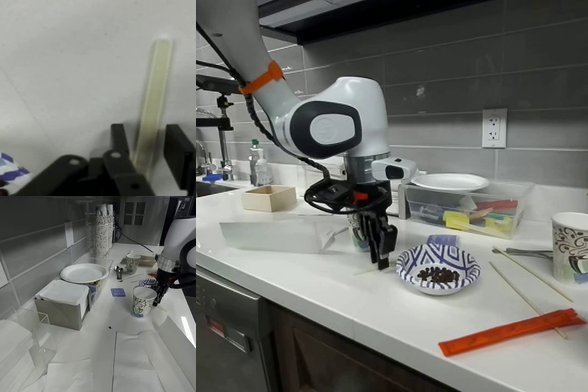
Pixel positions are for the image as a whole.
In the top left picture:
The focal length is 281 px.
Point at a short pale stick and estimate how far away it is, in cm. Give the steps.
Location: (157, 90)
Endpoints: (141, 105), (163, 109)
Apparent size = √((163 - 141)² + (109 - 105)²) = 22 px
Actual size ≈ 1.4 cm
Distance from the camera = focal length · actual size / apparent size = 281 · 1.4 / 22 = 17.9 cm
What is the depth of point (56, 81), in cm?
16.3
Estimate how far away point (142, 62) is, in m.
0.158
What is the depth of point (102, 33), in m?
0.152
